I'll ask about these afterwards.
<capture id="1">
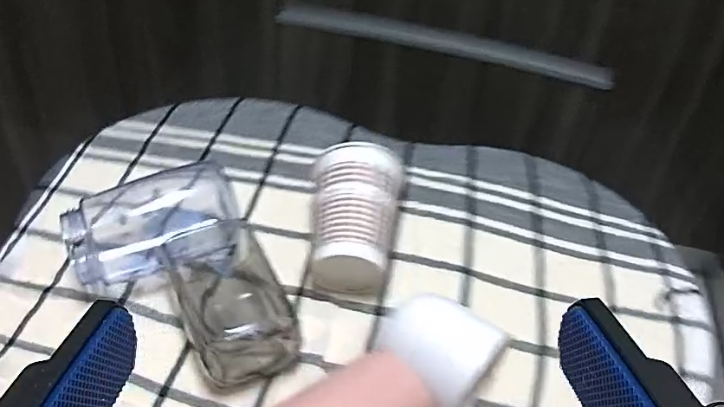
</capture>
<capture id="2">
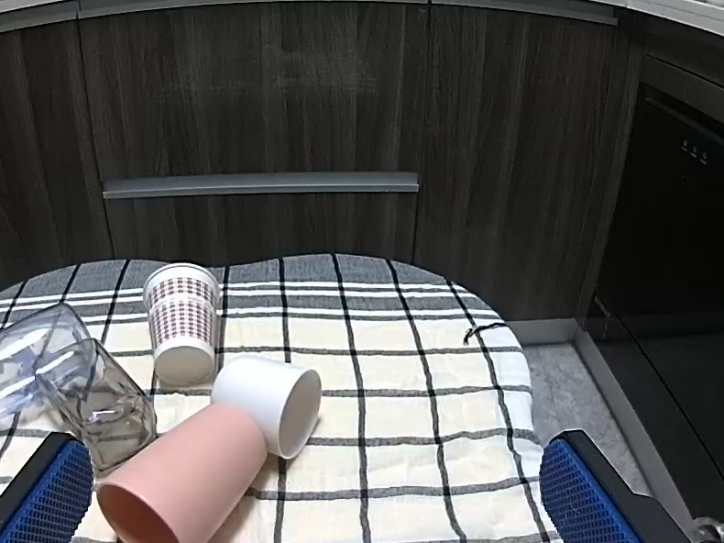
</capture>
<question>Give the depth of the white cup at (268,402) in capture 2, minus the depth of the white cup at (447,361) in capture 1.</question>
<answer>10.8 cm</answer>
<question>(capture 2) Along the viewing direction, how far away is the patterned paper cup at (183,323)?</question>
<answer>Approx. 46.7 cm</answer>
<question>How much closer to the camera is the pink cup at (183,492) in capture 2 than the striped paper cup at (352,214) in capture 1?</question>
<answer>5.9 cm</answer>
